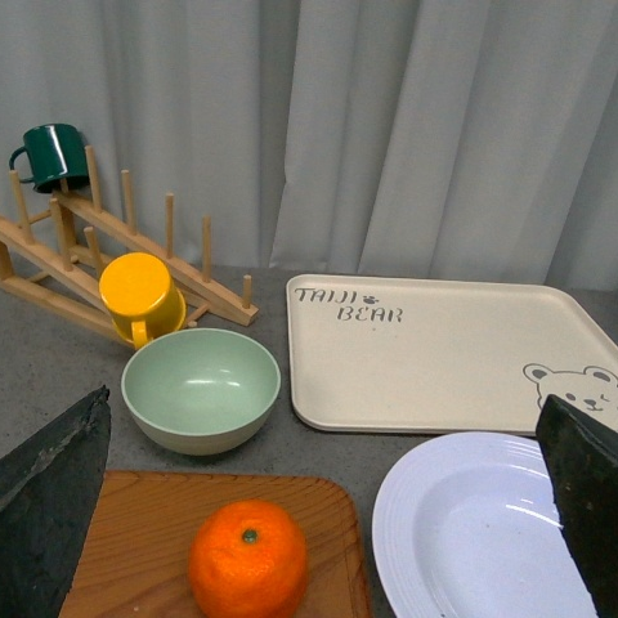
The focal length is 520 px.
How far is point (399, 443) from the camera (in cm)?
47.6
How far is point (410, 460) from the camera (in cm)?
41.8
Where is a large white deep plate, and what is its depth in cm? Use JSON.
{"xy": [394, 354], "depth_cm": 58.7}
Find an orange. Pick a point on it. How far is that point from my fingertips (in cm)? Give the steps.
Where the fingertips would meet: pixel (324, 410), depth ≈ 10.2 cm
Orange: pixel (249, 550), depth ≈ 29.6 cm
Ahead = object depth - fingertip depth = 29.6 - 10.2 = 19.4 cm
Right of the fingertips ≈ -2.4 cm
Down from the fingertips ≈ 11.7 cm
Distance = sqrt(ahead^2 + right^2 + down^2) = sqrt(19.4^2 + (-2.4)^2 + 11.7^2) = 22.8 cm
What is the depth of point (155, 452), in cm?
45.0
